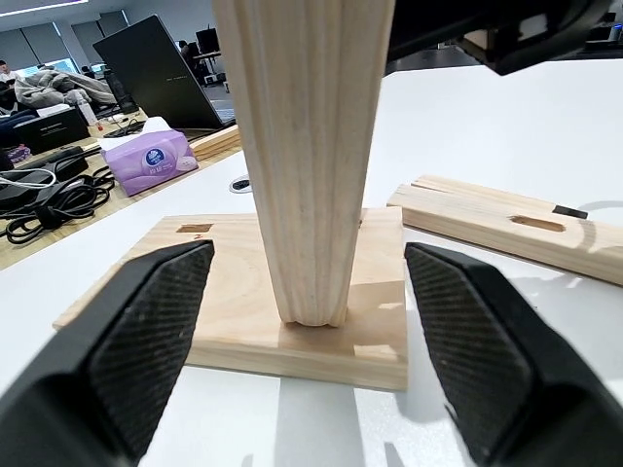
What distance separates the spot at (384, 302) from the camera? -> It's about 157 millimeters away.
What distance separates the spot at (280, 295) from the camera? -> It's about 136 millimeters away.
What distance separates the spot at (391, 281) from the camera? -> It's about 168 millimeters away.
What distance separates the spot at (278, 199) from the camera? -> It's about 97 millimeters away.
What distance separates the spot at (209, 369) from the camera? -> It's about 177 millimeters away.
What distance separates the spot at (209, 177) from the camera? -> It's about 448 millimeters away.
